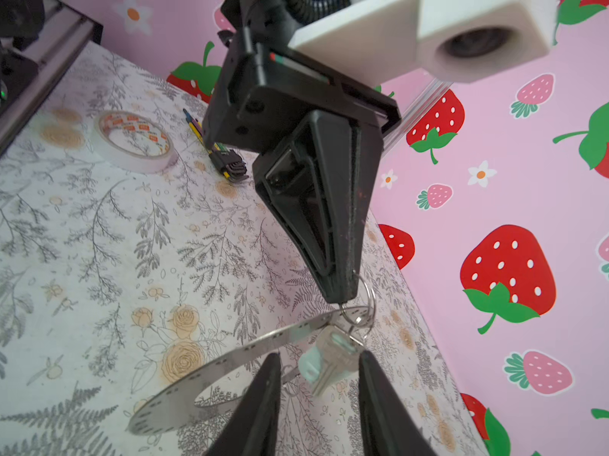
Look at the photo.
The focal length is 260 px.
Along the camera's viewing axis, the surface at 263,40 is 10 centimeters out.
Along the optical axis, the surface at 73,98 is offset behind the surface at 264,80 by 27 centimeters.
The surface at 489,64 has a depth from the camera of 8 centimeters.
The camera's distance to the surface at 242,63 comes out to 10 centimeters.
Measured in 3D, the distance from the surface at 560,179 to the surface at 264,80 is 65 centimeters.
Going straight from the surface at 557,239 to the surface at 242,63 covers 64 centimeters.
